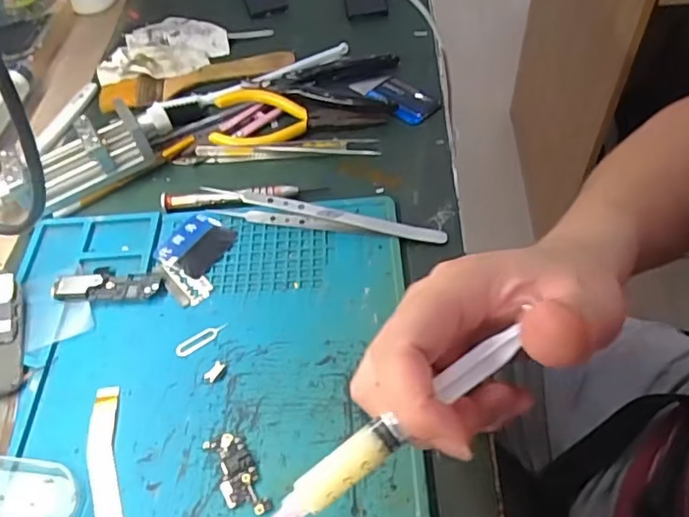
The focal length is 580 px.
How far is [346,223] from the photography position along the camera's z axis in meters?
0.363

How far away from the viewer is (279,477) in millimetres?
278

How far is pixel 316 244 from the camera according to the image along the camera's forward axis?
36.7cm

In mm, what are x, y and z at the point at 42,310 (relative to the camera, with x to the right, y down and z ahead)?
(-186, 32, 345)

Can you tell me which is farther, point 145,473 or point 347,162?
point 347,162

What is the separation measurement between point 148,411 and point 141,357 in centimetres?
3.4

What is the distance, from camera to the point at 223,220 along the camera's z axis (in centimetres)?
38.6

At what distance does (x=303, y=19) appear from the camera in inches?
20.62

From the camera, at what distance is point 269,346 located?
32.3 cm

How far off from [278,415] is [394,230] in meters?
0.135

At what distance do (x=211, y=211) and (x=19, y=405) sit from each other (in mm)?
164

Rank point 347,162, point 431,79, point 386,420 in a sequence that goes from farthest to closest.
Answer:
point 431,79 > point 347,162 > point 386,420

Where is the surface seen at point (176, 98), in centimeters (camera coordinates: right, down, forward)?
(-13.4, -12.7, 45.2)

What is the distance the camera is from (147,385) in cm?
31.4

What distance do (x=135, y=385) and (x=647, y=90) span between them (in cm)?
114.8

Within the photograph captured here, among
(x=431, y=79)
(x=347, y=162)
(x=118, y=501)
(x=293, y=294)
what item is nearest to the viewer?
(x=118, y=501)

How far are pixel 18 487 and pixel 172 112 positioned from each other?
286 millimetres

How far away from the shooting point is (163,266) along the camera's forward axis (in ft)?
1.185

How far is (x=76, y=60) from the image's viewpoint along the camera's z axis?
1.848ft

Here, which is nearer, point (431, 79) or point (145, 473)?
point (145, 473)

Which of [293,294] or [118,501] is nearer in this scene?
[118,501]

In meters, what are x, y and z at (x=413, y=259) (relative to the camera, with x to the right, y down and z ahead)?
(0.043, 0.001, 0.360)

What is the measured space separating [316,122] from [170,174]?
0.116 meters
